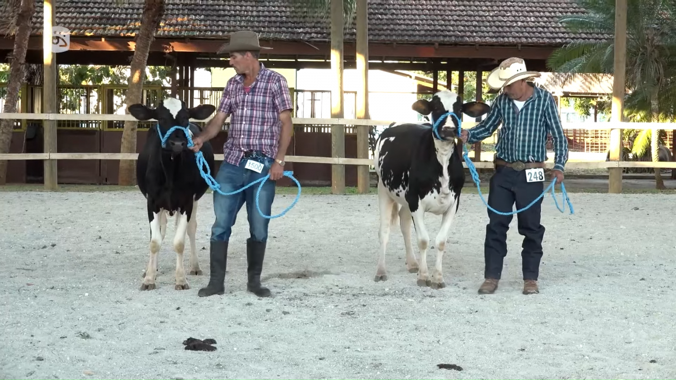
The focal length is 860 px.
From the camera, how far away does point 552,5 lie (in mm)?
20969

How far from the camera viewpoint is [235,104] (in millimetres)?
6414

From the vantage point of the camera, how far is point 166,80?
31.0 m

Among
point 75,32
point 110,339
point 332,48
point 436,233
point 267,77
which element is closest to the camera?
point 110,339

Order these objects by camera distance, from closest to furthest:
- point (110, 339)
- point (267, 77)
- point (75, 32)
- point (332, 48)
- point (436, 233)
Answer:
point (110, 339)
point (267, 77)
point (436, 233)
point (332, 48)
point (75, 32)

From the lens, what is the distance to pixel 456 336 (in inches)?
211

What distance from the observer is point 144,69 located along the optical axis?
16453 mm

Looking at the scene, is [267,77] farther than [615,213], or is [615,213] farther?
[615,213]

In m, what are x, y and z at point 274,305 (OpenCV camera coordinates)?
(-0.46, 0.83, 6.16)

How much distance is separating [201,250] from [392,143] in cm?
235

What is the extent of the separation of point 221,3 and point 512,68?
13.7m

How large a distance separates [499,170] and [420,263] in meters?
1.00

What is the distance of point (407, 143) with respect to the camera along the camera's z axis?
295 inches

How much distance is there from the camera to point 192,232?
7.65 metres

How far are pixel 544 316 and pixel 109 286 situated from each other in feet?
11.1

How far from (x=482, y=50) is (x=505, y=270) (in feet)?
37.9

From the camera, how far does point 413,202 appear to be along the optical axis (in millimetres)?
7113

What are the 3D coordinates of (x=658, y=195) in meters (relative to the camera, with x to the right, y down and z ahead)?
(5.42, 0.09, 14.54)

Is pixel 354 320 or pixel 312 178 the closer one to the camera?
pixel 354 320

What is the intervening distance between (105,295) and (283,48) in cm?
1233

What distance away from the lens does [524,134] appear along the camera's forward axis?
6652mm

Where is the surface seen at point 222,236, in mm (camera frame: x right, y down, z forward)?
(-875, 355, 6535)

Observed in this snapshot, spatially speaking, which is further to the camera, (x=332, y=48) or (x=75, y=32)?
(x=75, y=32)
